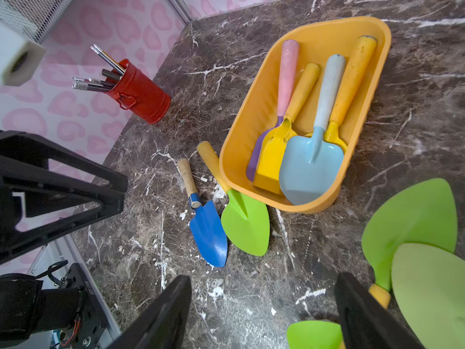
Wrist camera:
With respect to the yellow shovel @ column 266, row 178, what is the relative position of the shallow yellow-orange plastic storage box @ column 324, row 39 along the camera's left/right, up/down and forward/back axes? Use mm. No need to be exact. 84 millimeters right; 188 millimeters up; 1 millimeter back
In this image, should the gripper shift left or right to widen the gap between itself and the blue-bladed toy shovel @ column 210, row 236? Right
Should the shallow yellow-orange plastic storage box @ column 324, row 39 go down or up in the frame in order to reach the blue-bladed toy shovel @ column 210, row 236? Down
